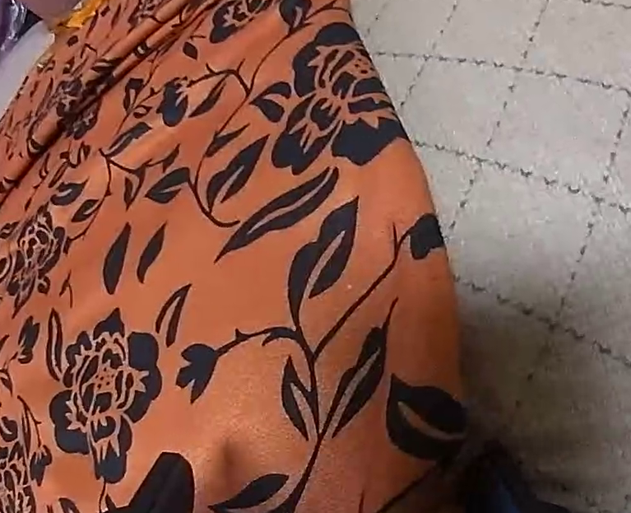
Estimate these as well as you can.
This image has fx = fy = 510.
**Question:** depth from camera for point 454,310
Give it in centimeters.
**Answer:** 12 cm

**Question:** Distance between point 296,137 and point 183,367 please
Give it in centimeters.
**Answer:** 9 cm

**Question:** Point 183,367 and point 567,293: which one is nearer to the camera?
**Answer:** point 567,293

**Question:** How far away does point 447,246 sit from the point where this was shot (centimeters)?
**Answer:** 13 cm

**Question:** depth of point 21,168
Give it in centimeters.
**Answer:** 35 cm

**Question:** Point 447,246 and point 454,310: distance (centimeters)?
**Answer:** 2 cm

